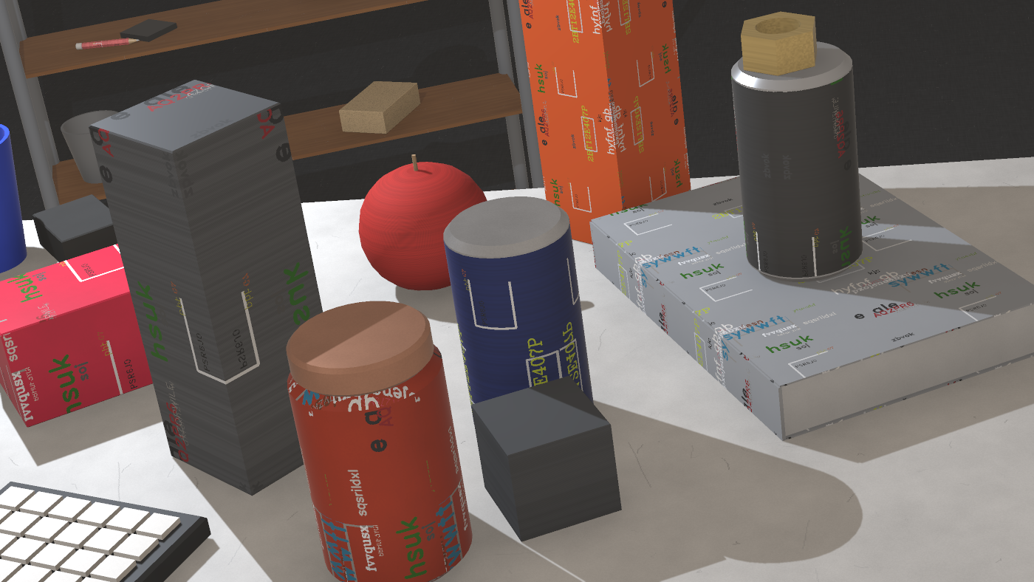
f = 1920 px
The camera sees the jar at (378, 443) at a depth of 88.1 centimetres.
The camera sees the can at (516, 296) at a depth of 97.8 centimetres.
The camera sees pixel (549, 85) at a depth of 119.6 centimetres.
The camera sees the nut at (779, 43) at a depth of 102.5 centimetres.
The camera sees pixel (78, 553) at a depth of 96.2 centimetres.
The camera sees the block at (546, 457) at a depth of 93.4 centimetres.
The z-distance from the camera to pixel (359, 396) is 87.4 centimetres.
